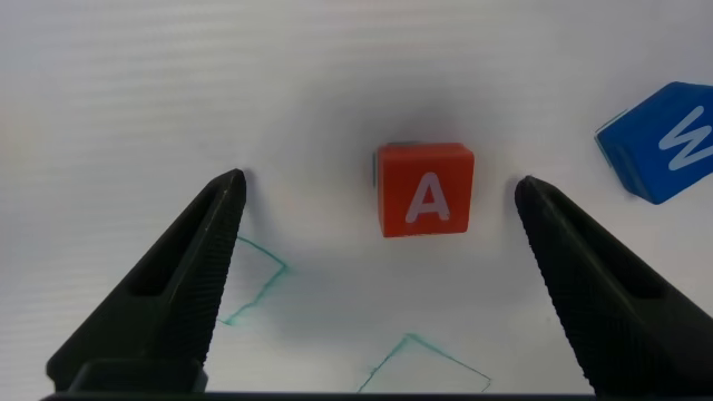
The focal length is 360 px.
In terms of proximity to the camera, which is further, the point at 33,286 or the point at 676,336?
the point at 33,286

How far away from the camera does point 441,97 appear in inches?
4.82

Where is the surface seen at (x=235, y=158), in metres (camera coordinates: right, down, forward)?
(-0.040, -0.014, 0.126)

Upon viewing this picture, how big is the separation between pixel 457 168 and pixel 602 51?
0.064 metres

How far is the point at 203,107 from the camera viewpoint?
119 mm

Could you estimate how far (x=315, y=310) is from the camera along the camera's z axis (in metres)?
0.154

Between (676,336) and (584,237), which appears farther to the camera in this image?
(584,237)

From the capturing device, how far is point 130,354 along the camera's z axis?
0.064m

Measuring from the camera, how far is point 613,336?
0.077 m

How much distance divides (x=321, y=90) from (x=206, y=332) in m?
0.080

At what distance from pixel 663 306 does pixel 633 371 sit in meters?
0.015

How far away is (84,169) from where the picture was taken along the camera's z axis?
0.124 metres

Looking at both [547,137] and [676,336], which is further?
[547,137]

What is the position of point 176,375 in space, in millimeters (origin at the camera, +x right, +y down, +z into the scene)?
(-31, 31, 63)

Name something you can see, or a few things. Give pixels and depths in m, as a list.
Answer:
- block [425, 191]: 0.118 m

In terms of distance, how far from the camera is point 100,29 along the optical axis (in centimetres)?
10.8

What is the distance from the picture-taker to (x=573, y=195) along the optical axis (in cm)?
14.1

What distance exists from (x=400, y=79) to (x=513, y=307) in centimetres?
11.3
